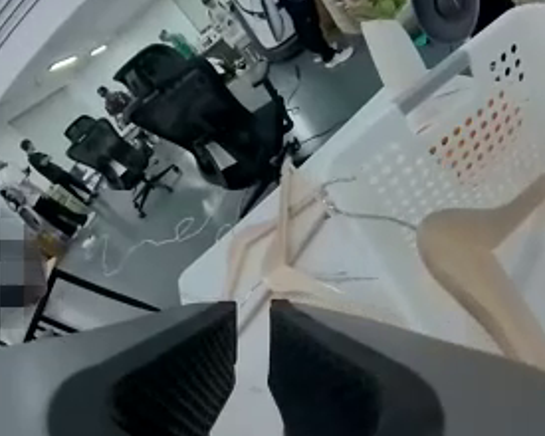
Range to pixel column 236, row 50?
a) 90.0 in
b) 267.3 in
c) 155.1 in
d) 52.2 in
c) 155.1 in
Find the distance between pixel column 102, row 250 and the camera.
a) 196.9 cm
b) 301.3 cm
b) 301.3 cm
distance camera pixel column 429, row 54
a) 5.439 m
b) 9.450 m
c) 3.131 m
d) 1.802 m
d) 1.802 m
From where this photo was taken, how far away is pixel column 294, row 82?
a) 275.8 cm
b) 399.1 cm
a) 275.8 cm
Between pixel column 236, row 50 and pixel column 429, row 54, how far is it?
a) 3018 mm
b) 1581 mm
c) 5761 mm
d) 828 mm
a) 3018 mm
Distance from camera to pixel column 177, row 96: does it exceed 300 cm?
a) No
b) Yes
a) No
